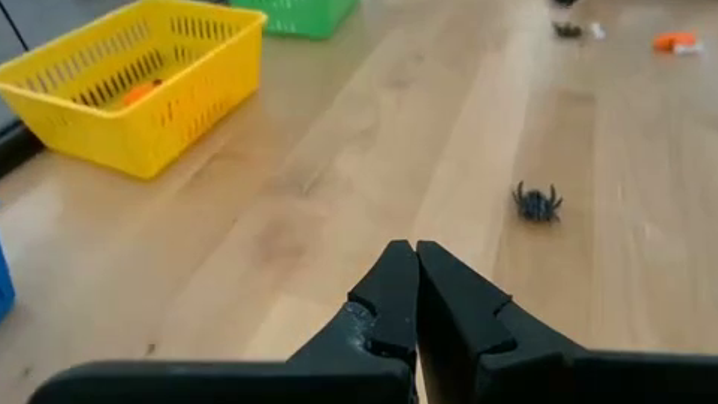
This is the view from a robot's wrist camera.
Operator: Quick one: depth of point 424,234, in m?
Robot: 0.261 m
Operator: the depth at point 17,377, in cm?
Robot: 20.3 cm
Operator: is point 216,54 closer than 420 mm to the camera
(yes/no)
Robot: yes
